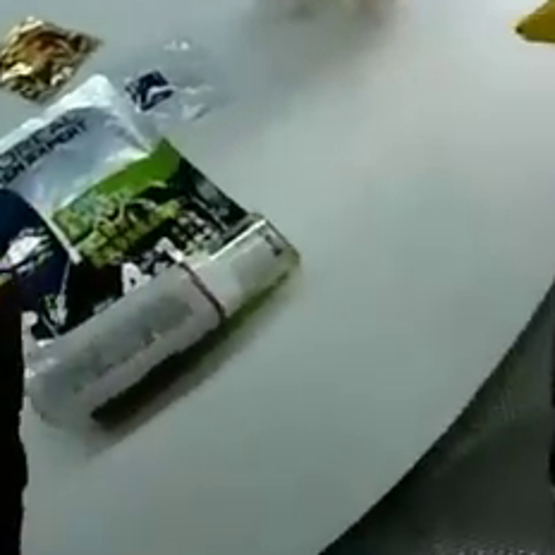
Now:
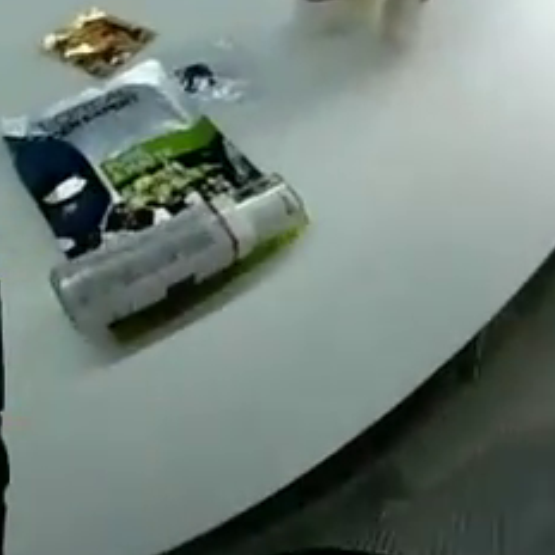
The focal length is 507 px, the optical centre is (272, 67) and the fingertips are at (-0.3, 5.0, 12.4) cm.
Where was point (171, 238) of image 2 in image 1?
[142, 312]
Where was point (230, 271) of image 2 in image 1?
[217, 333]
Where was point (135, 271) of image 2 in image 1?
[106, 359]
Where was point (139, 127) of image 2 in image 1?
[92, 163]
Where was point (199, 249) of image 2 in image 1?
[176, 324]
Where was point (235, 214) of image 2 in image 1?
[213, 268]
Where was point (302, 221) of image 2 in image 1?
[292, 260]
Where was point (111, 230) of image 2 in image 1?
[73, 299]
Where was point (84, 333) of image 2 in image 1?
[63, 427]
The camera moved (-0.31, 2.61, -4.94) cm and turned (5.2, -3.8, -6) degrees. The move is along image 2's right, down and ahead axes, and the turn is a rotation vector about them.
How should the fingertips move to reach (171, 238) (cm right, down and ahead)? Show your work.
Match in image 1: (142, 312)
Lens distortion: too large to triangulate
Depth by eye ≈ 21.2 cm
Right of the camera ≈ -4.5 cm
Down from the camera ≈ 7.6 cm
From the fingertips = (right, down, depth) − fingertips = (-4.5, 7.6, 21.2) − (-0.3, 5.0, 12.4) = (-4.2, 2.6, 8.8) cm
Between the fingers? no
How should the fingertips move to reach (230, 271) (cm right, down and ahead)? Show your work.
Match in image 1: (217, 333)
Lens distortion: too large to triangulate
Depth by eye ≈ 23.6 cm
Right of the camera ≈ -2.1 cm
Down from the camera ≈ 10.1 cm
From the fingertips = (right, down, depth) − fingertips = (-2.1, 10.1, 23.6) − (-0.3, 5.0, 12.4) = (-1.8, 5.1, 11.2) cm
Between the fingers? no
